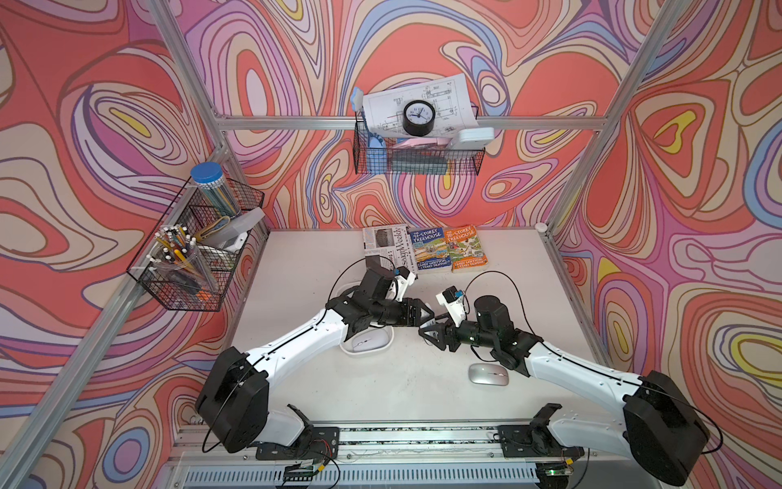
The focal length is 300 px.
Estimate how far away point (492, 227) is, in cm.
126.9
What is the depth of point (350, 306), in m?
0.601
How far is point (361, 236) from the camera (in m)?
1.164
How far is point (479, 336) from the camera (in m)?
0.690
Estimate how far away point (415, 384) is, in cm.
84.3
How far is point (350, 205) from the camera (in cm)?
117.7
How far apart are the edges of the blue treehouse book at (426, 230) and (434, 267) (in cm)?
17.1
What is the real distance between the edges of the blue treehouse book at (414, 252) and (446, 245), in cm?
12.5
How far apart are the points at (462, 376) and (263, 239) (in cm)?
93.8
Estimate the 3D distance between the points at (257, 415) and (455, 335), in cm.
45.5
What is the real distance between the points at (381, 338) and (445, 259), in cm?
37.2
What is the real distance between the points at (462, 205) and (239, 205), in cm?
79.1
